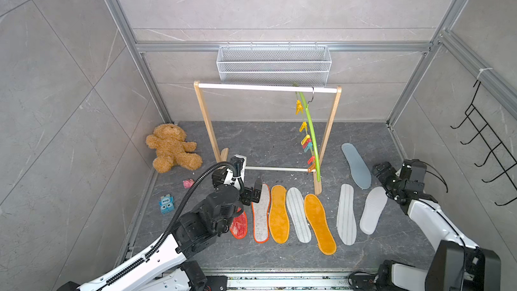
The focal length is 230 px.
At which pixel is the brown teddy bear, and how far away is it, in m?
(169, 142), 1.035 m
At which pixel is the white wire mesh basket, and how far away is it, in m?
(298, 70), 0.955 m
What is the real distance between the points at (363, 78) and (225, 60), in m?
0.626
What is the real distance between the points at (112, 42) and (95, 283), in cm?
77.7
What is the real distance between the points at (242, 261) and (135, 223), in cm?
47.4
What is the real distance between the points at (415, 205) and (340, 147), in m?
0.540
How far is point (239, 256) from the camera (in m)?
0.816
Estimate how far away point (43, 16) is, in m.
0.578
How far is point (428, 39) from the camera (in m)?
0.937
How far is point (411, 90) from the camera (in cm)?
108.9
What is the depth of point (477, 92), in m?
0.758
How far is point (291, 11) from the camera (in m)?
0.848
